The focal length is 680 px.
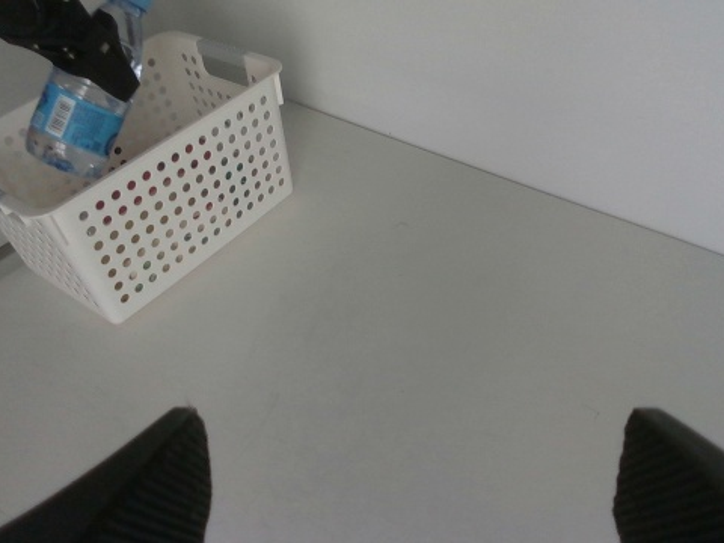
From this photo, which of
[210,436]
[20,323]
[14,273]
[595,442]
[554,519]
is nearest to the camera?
[554,519]

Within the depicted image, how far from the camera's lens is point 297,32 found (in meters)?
0.79

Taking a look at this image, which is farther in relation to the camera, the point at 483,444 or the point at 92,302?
the point at 92,302

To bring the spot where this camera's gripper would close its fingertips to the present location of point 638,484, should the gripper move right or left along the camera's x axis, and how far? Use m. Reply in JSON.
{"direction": "right", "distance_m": 0.035}

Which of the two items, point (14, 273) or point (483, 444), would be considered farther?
point (14, 273)

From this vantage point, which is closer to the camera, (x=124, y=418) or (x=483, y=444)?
(x=483, y=444)

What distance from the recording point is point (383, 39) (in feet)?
2.32

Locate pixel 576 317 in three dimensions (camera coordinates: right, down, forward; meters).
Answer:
(0.176, 0.038, 0.558)

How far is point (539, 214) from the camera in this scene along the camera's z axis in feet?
2.18

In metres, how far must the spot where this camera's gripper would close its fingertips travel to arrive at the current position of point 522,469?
0.37

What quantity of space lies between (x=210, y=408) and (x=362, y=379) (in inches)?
4.77

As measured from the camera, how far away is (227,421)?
523 mm

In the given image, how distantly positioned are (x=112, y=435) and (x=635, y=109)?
495 mm

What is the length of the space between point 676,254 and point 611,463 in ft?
0.76

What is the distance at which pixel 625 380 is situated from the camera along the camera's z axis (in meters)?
0.51

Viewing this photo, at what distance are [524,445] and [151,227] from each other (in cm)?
35.6

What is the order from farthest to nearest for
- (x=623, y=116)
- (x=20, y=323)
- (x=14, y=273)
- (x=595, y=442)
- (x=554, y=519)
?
(x=14, y=273) → (x=20, y=323) → (x=623, y=116) → (x=595, y=442) → (x=554, y=519)

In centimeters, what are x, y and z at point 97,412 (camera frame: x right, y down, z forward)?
(-21.0, 11.2, 54.5)

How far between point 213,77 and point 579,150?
1.283 feet

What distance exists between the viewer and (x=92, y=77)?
0.53 metres

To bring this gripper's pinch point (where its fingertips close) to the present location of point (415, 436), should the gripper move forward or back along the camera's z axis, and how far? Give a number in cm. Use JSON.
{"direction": "forward", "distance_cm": 37.3}

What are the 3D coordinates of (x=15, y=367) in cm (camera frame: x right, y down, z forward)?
(-30.0, 8.3, 59.7)

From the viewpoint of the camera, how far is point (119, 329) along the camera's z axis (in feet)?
2.02

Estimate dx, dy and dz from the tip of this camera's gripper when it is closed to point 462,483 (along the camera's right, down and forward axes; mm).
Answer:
(59, 110, 341)

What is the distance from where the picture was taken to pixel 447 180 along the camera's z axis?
0.73 meters

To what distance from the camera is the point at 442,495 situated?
455 mm

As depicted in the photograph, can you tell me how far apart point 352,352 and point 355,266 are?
0.11 m
